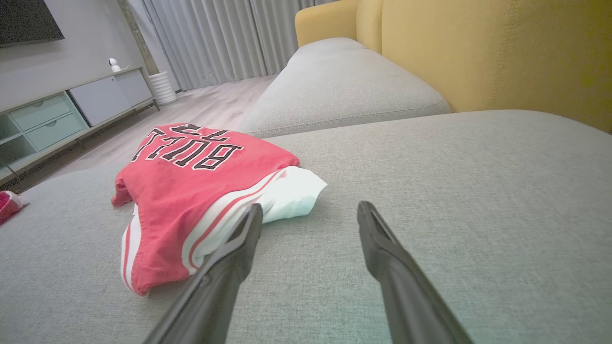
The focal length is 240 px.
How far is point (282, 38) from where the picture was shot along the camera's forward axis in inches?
123.77

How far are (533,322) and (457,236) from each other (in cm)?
6.6

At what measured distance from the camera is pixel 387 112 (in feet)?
1.766

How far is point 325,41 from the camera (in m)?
2.043

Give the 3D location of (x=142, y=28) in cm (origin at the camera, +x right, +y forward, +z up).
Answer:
(-212.1, 293.8, 210.4)

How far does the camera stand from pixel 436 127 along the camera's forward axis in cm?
33.8

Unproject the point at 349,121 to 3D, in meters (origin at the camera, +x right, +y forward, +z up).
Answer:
(0.101, 0.558, 0.167)

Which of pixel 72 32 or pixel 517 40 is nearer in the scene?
pixel 517 40

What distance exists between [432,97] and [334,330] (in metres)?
0.587

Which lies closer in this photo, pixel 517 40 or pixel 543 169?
pixel 543 169

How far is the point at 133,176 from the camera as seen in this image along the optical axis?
0.235 meters

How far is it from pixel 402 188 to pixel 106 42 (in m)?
3.518

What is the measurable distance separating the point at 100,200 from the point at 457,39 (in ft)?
2.479

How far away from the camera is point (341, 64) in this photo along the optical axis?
934 millimetres

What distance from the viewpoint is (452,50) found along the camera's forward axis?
548mm

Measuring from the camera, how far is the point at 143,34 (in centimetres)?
291.5

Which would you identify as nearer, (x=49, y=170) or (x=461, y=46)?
(x=461, y=46)
